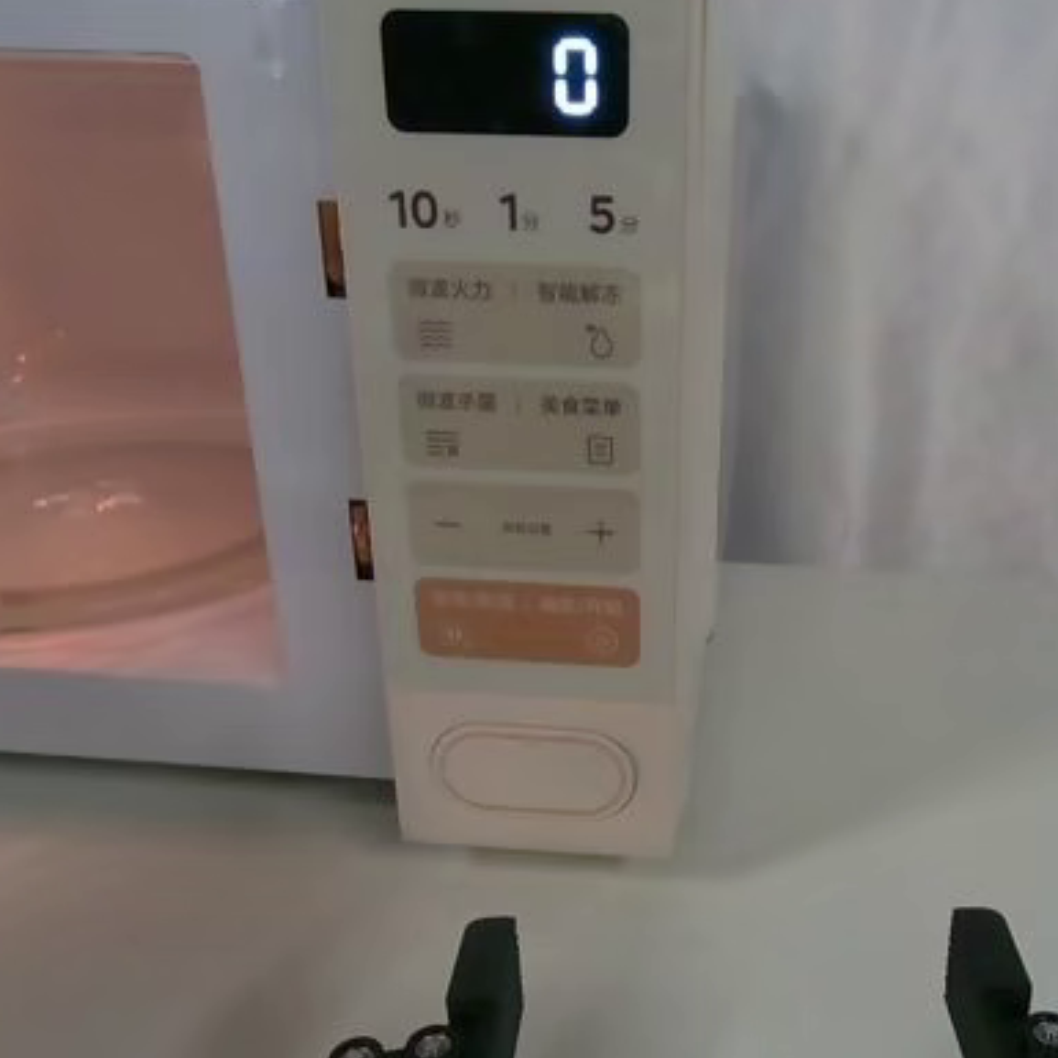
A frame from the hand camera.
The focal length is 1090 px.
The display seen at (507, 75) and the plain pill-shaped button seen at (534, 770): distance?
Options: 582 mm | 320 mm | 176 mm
176 mm
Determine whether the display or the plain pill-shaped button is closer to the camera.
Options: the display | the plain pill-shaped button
the display
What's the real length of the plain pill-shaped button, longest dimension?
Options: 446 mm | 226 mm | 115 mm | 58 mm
58 mm
